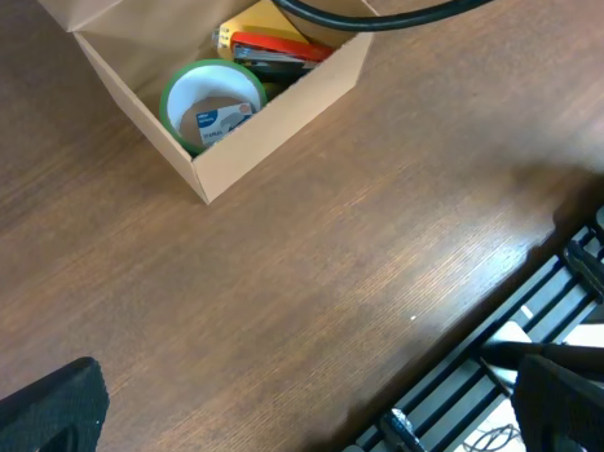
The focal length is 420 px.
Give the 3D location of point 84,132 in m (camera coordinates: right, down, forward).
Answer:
(-0.199, -0.086, 0.390)

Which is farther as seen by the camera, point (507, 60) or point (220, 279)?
point (507, 60)

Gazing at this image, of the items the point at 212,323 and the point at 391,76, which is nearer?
the point at 212,323

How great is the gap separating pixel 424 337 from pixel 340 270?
3.81 inches

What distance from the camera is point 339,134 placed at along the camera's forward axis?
413mm

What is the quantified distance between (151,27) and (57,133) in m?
0.13

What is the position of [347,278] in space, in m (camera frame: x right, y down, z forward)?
(0.041, 0.048, 0.380)

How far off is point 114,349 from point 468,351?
30.0 centimetres

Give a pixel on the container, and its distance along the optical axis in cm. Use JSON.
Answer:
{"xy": [290, 105], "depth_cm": 32.9}

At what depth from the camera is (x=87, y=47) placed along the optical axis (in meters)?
0.30

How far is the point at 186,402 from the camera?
345 millimetres

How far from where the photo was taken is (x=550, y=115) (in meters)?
0.44

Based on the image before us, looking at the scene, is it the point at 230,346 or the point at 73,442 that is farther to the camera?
the point at 230,346

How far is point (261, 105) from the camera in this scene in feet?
1.17

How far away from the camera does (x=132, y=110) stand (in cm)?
33.5

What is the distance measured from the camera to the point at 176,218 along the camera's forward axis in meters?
0.38

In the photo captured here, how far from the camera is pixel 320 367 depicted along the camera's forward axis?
0.36 m

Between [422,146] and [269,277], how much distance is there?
199mm
